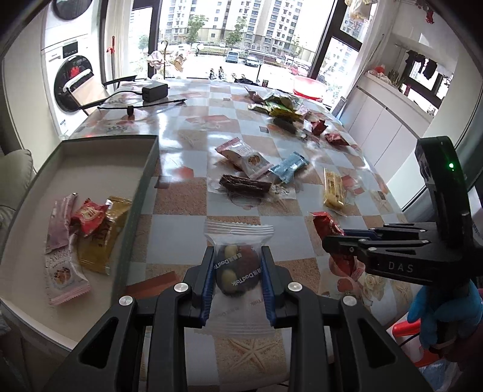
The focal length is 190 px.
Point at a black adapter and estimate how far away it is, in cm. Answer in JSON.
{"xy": [155, 90], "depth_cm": 37.2}
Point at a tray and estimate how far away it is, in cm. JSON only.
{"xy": [145, 180], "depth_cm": 20.4}
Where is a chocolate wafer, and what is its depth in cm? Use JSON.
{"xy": [244, 184], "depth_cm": 24.2}
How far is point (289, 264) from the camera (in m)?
0.20
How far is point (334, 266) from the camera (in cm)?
20.6
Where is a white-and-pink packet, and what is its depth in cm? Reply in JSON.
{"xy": [244, 157], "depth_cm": 26.8}
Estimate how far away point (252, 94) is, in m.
0.48
